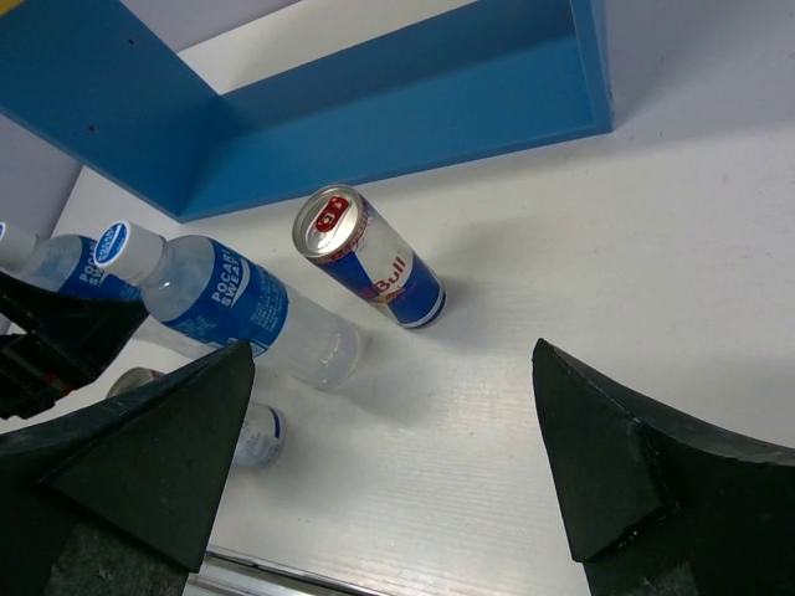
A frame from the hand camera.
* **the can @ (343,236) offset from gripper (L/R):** left 3 centimetres
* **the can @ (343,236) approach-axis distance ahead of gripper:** 13 centimetres
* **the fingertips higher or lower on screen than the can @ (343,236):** lower
